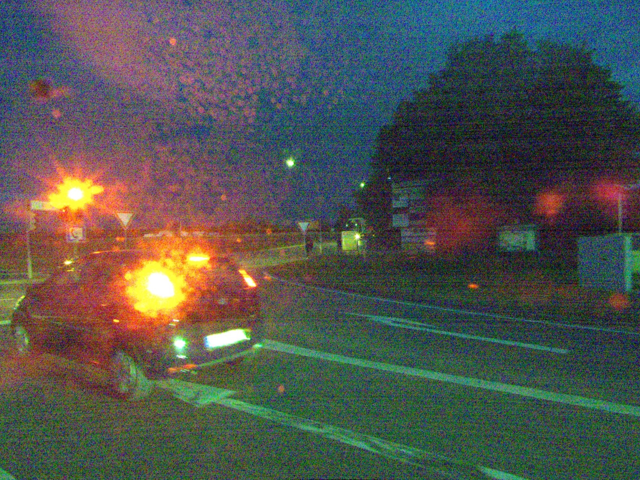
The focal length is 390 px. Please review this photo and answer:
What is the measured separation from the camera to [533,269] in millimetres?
19596

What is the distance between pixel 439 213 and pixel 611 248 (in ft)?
35.1

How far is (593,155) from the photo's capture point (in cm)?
1734

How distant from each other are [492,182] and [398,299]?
12.4 metres

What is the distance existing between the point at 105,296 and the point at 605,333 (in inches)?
309

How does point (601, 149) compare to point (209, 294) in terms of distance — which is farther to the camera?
point (601, 149)

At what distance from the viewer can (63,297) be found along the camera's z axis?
15.7 ft

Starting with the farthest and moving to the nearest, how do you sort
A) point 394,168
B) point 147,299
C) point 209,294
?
point 394,168 → point 209,294 → point 147,299

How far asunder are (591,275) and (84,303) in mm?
13879

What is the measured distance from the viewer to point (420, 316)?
8613 millimetres

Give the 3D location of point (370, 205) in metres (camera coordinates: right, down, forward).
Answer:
(3.92, -2.56, 30.03)

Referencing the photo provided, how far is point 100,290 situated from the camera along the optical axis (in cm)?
447

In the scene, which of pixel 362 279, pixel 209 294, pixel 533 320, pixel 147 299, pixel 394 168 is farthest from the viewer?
pixel 394 168

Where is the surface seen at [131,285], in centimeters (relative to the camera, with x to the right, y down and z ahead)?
(-193, 45, 413)

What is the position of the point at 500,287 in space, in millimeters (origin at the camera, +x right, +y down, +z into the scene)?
(6121, 1546, 12985)

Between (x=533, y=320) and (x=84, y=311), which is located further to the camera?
(x=533, y=320)

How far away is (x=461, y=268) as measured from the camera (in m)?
19.4

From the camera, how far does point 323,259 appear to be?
2546 centimetres

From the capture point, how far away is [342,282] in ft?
49.9

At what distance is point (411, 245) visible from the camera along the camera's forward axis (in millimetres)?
26835

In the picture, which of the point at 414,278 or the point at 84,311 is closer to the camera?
the point at 84,311

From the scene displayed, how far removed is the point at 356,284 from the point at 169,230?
34.9 metres

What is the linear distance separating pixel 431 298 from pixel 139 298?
830 cm
